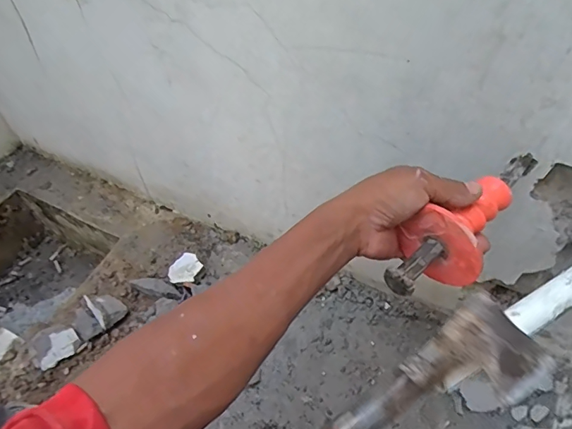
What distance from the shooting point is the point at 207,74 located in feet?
1.861

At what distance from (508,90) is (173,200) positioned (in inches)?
24.83

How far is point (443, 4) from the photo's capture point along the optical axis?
14.51 inches

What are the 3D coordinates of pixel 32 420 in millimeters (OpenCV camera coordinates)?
(-150, 122, 260)

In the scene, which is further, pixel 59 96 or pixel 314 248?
pixel 59 96

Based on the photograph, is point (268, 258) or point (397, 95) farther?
point (397, 95)

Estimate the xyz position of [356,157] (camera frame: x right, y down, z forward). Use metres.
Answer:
(0.083, -0.068, 0.536)

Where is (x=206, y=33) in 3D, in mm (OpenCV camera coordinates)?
(-93, -210, 515)

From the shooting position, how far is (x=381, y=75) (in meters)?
0.440

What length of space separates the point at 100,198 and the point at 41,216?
0.246 metres

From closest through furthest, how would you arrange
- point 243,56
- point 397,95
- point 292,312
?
point 292,312, point 397,95, point 243,56

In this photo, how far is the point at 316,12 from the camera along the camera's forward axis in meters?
0.426

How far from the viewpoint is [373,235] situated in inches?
14.25

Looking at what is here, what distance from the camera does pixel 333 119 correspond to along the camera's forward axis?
0.507 m

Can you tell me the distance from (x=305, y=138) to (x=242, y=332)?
311 millimetres

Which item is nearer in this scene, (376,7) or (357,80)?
(376,7)

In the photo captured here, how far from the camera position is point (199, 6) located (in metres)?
0.493

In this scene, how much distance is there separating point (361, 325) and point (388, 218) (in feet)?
1.260

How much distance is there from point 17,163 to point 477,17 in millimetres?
993

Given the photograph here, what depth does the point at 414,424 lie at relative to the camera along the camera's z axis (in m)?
0.610

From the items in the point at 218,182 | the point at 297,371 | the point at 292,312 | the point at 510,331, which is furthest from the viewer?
the point at 218,182

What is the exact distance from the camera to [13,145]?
3.283 ft

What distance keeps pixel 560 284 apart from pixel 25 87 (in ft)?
3.198
